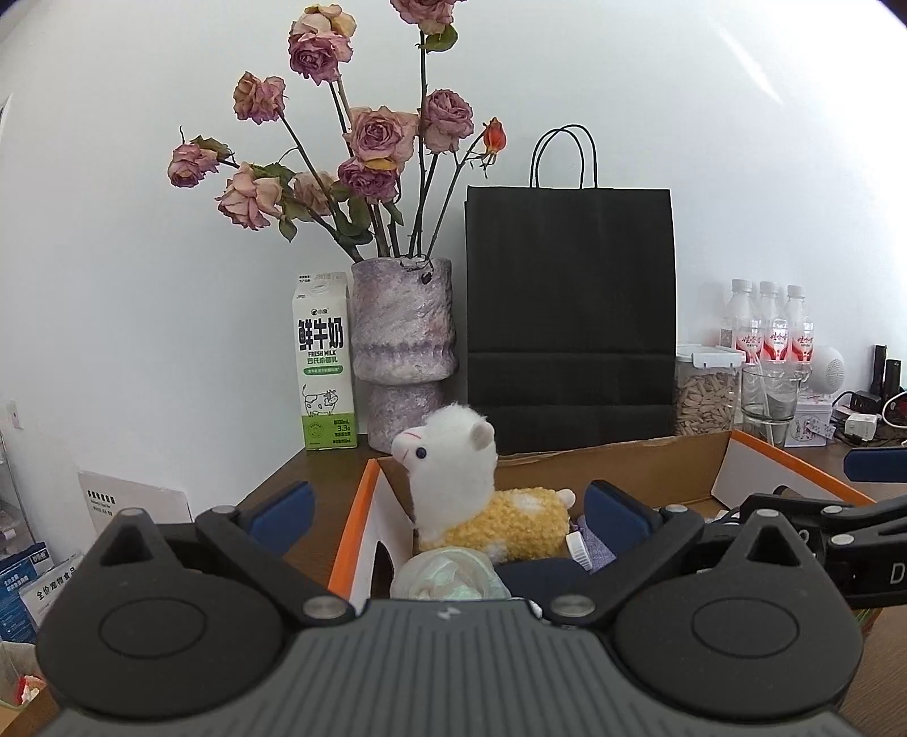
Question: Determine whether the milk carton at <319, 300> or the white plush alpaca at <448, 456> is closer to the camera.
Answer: Closer: the white plush alpaca

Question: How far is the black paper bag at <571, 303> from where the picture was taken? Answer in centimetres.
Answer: Somewhere near 47.0 centimetres.

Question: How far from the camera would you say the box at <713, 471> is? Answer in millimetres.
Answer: It's roughly 339 millimetres from the lens.

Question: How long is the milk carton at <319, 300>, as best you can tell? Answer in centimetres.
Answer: I'd say 23.0 centimetres.

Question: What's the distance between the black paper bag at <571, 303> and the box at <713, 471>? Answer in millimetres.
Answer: ~245 millimetres

